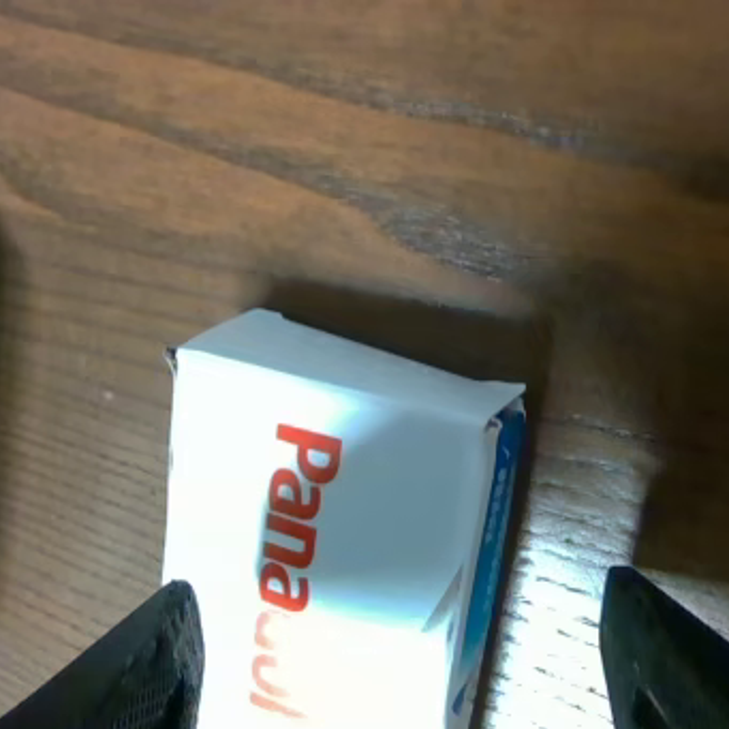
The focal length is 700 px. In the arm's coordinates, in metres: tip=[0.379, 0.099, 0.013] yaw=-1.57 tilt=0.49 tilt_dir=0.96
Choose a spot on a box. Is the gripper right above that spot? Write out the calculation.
Box: at (343, 447)
Spot straight below the gripper: (393, 627)
Offset right in the image ≈ -0.007 m
Offset up in the image ≈ 0.026 m
Image right, in the arm's axes = (cos(yaw), sin(yaw)) = (cos(-1.57), sin(-1.57)) = (0.001, -1.000)
Image up, in the arm's axes = (-sin(yaw), cos(yaw)) = (1.000, 0.001)
Move = offset right * image right + offset up * image up = -0.007 * (0.001, -1.000) + 0.026 * (1.000, 0.001) = (0.026, 0.007) m
New position = tip + move = (0.379, 0.099) + (0.026, 0.007) = (0.405, 0.106) m
Length of the move = sqrt(0.026^2 + 0.007^2) = 0.027 m
Lined up (within 0.02 m)? 0.027 >= 0.02, so no
